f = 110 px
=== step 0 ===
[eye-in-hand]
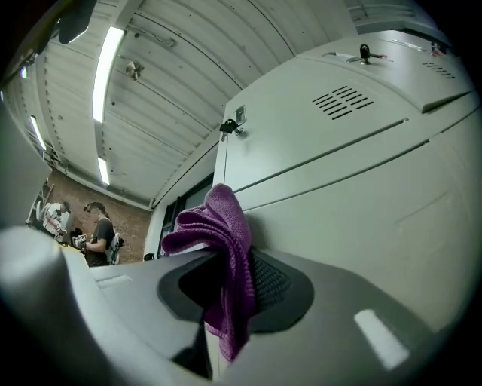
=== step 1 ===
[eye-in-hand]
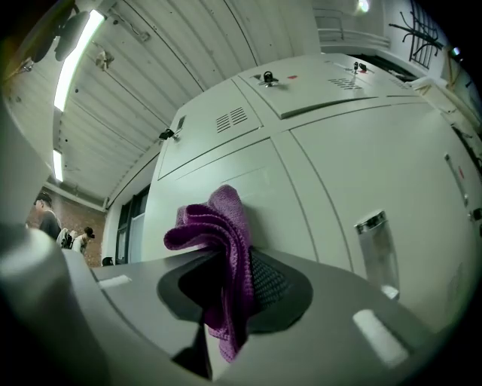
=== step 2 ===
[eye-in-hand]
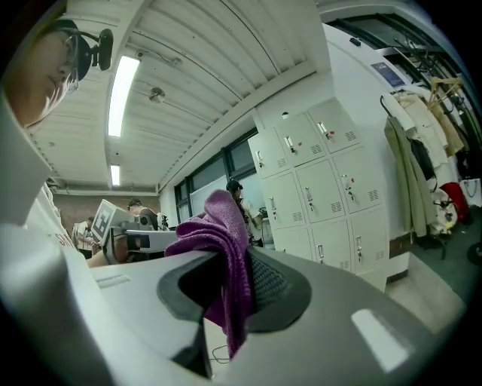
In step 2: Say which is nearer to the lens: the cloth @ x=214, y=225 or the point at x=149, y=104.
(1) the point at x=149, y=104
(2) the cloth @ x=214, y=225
2
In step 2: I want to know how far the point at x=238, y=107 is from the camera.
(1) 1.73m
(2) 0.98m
1
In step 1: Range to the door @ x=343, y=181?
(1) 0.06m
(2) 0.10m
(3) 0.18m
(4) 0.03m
2
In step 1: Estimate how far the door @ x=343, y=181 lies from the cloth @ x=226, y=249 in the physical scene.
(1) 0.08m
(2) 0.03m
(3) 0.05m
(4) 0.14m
4
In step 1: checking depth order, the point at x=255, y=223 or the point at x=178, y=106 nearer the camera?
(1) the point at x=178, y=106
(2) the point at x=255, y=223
2
